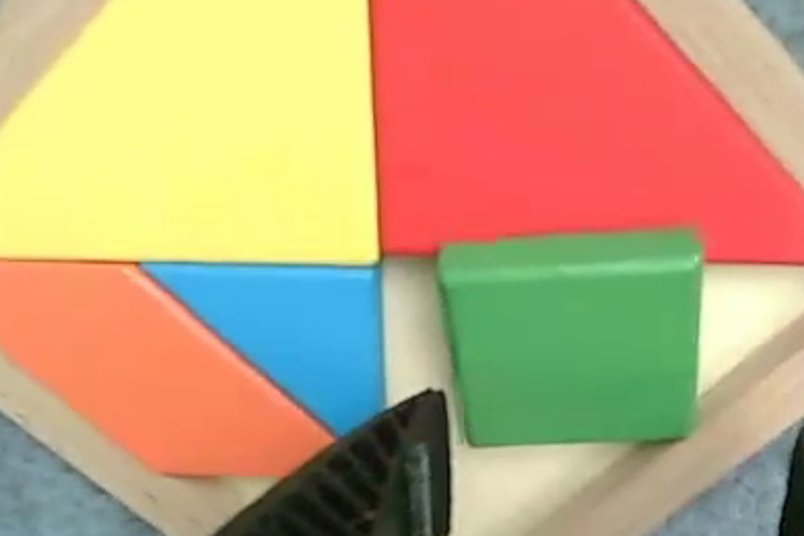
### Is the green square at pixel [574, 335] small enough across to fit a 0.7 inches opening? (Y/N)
N

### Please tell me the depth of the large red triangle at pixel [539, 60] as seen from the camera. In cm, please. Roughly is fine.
12 centimeters from the camera.

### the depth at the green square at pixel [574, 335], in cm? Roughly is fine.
The green square at pixel [574, 335] sits about 13 centimeters away.

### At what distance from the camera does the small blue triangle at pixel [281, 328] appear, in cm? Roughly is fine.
Approximately 14 centimeters.

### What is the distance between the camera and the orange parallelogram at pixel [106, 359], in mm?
The depth is 139 millimeters.

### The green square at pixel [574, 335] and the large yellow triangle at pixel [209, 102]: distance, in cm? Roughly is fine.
Looks like 6 centimeters.

